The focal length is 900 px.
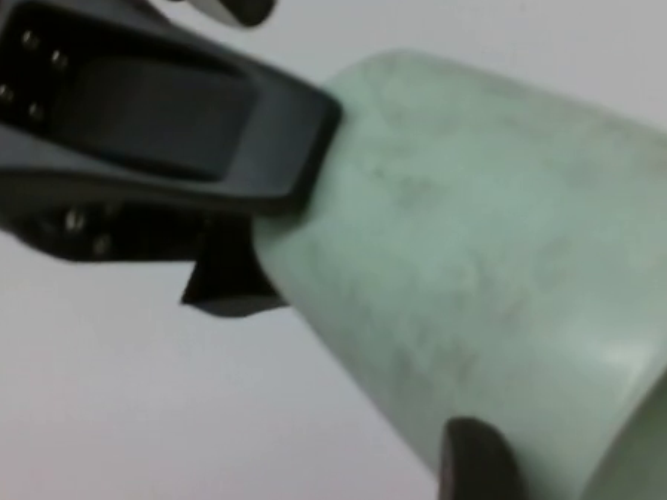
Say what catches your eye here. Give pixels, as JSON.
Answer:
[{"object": "cup", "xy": [514, 266]}]

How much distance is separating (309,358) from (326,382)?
1.9 cm

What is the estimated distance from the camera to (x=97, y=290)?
0.629 meters

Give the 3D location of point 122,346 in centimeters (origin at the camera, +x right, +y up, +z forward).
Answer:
(-14.9, -6.8, 63.2)

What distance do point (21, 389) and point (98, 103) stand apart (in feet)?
1.725

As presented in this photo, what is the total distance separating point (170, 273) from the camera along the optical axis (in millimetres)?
617

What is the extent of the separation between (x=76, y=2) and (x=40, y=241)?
0.068 meters

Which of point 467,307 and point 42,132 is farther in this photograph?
point 42,132

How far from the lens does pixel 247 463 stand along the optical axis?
0.631 metres

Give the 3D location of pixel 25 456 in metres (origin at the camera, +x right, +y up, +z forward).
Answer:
(-0.226, -0.152, 0.658)

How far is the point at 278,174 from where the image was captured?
15.9 centimetres

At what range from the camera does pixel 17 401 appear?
653 millimetres

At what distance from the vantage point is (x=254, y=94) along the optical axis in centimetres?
16.3

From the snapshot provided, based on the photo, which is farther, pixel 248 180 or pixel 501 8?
pixel 501 8

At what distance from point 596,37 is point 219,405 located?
0.347 m

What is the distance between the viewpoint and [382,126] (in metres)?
0.155

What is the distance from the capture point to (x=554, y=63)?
0.575 metres

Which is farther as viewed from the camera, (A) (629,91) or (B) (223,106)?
(A) (629,91)
